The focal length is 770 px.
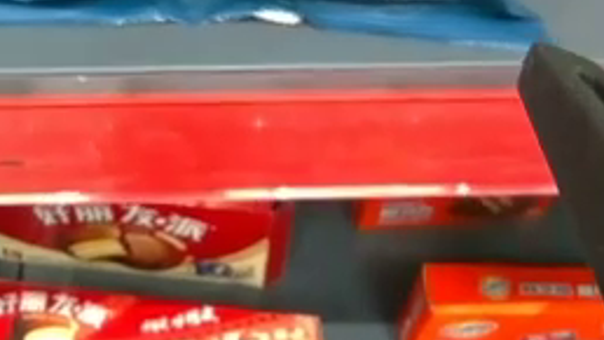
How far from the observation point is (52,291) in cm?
54.0

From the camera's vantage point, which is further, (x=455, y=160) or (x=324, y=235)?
(x=324, y=235)

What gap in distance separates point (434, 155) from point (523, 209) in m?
0.47

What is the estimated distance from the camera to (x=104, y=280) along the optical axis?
2.169 ft

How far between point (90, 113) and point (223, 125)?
0.05 meters

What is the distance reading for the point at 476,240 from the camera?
726 mm

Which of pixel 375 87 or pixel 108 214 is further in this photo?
pixel 108 214

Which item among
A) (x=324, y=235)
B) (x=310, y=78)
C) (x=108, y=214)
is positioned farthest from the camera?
(x=324, y=235)

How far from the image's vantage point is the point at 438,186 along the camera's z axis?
1.003 ft

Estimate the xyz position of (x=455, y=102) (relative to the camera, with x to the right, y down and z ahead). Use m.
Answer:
(0.054, -0.025, 0.287)

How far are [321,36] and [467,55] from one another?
53mm

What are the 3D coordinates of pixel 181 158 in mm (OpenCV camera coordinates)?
(-45, -4, 280)

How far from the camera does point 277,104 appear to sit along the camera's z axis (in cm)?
27.5

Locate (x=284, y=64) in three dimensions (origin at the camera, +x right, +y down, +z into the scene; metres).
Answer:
(-0.007, -0.038, 0.274)

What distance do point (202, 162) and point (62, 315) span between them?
0.30 meters

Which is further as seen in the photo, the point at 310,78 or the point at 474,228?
the point at 474,228

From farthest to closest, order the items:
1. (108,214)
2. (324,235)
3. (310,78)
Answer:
(324,235)
(108,214)
(310,78)

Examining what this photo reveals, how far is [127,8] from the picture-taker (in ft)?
0.89

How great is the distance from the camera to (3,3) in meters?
0.27

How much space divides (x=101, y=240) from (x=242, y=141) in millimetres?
393

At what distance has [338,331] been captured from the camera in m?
0.67

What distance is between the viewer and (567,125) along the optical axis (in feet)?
0.38

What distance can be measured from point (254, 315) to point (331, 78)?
0.31 meters
